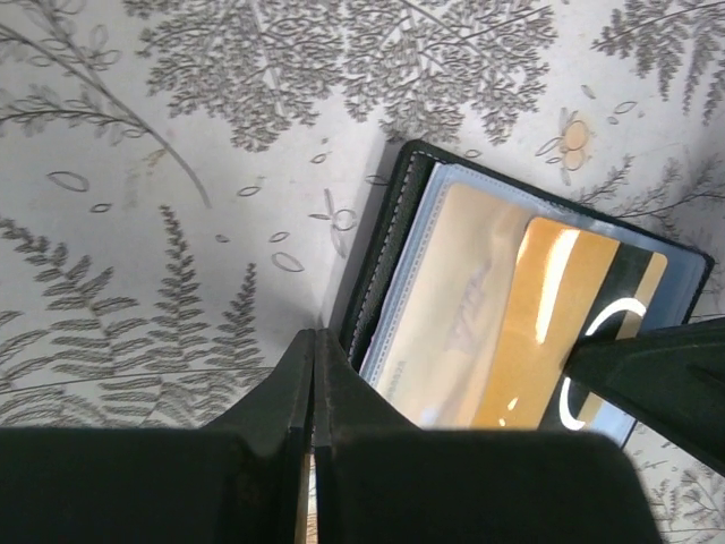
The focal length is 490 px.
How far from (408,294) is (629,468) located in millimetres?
119

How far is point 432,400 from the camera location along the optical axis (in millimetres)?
168

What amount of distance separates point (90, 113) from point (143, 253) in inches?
1.40

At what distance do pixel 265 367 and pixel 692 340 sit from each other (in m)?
0.14

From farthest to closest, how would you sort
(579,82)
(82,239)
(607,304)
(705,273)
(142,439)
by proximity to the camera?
1. (705,273)
2. (607,304)
3. (579,82)
4. (82,239)
5. (142,439)

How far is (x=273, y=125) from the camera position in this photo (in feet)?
0.41

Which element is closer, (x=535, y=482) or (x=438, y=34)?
(x=535, y=482)

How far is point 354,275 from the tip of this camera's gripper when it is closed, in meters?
0.02

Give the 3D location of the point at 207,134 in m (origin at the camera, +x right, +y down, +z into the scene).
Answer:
(-0.039, -0.035, 0.120)

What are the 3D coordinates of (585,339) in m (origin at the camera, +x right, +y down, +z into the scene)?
(0.081, 0.025, 0.184)

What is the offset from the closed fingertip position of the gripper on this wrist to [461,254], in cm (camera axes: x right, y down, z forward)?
(4.5, -2.6, 0.8)

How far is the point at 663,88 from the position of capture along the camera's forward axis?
17.8 centimetres

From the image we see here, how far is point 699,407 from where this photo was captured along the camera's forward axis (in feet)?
0.55

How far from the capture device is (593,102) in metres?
0.17

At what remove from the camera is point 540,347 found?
0.18 meters

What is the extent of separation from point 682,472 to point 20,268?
31.1 cm

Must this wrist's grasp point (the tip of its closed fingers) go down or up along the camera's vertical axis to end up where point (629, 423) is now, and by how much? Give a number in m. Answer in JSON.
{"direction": "down", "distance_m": 0.044}

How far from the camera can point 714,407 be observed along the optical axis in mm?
165

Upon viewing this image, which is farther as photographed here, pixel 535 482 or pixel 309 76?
pixel 309 76

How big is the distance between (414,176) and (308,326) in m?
0.06

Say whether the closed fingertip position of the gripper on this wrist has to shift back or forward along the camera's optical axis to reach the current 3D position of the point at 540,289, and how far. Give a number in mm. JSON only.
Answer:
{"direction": "forward", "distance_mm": 23}

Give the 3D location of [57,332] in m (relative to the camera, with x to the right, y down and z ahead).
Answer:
(-0.079, 0.016, 0.119)

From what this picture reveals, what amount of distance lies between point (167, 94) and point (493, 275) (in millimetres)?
111

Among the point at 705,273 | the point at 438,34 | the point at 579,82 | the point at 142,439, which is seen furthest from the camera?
the point at 705,273

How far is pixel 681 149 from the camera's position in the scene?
0.19 m

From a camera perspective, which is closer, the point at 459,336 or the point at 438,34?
the point at 438,34

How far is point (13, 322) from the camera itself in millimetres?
114
